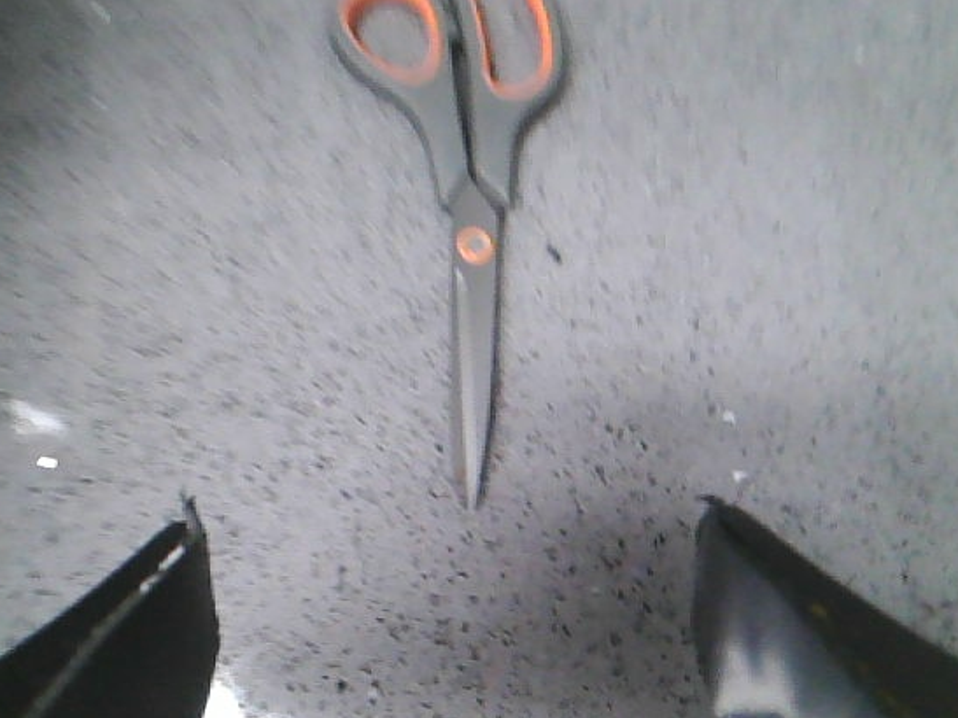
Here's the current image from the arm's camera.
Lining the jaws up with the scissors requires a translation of 1 cm right and 4 cm up.
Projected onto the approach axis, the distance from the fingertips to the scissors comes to 19 cm.
